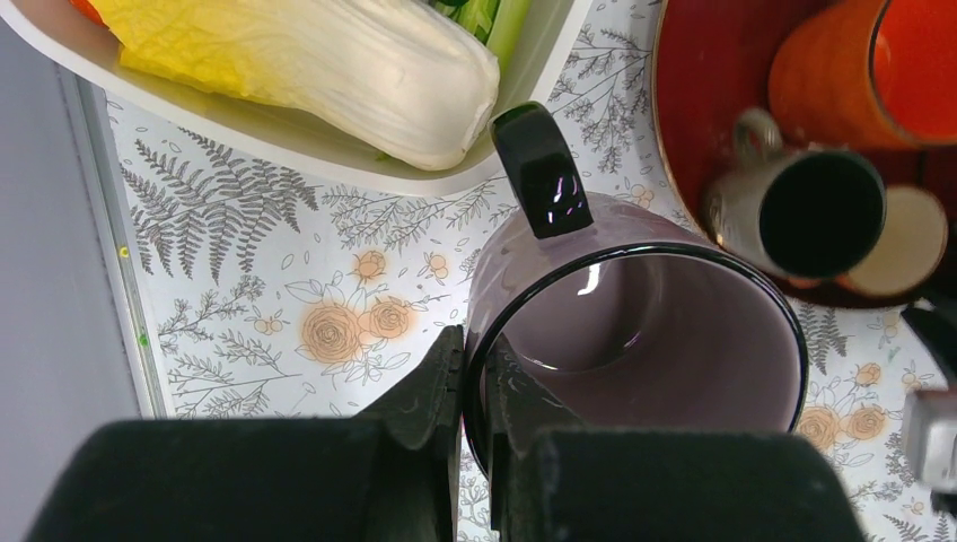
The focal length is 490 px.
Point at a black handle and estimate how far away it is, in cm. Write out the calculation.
Position in the image: (526, 134)
Edge pixels: (515, 107), (567, 233)
Span in the image = sqrt((567 - 515)^2 + (233 - 107)^2) = 136 px
True span: about 3.5 cm
Depth = focal length * true span / span in the image = 490 * 3.5 / 136 = 12.6 cm
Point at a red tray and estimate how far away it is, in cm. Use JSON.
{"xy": [719, 38], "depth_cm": 30.1}
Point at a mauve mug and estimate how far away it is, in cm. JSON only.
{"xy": [649, 328], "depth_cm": 18.5}
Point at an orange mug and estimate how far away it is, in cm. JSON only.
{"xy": [862, 84], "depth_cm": 23.6}
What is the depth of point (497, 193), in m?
0.322
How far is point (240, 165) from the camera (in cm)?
31.2
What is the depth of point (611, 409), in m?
0.173
